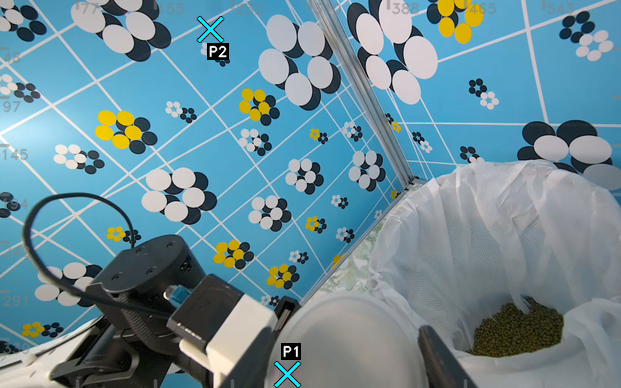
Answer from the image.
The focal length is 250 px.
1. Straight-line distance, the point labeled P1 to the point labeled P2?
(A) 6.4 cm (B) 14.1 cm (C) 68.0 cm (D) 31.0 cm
(C)
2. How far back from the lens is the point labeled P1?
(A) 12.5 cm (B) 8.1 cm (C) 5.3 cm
(B)
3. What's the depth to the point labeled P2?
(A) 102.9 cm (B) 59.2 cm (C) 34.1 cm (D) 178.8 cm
(B)
